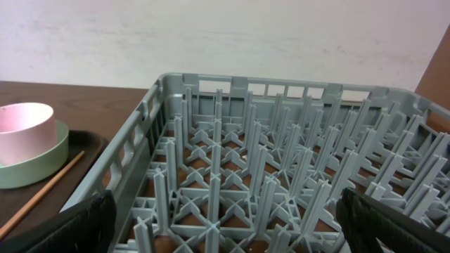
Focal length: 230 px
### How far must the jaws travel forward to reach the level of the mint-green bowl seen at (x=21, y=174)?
15.4 centimeters

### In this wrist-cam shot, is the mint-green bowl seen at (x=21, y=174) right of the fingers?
no

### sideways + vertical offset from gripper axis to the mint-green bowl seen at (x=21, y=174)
left by 24.9 centimeters / down by 9.9 centimeters

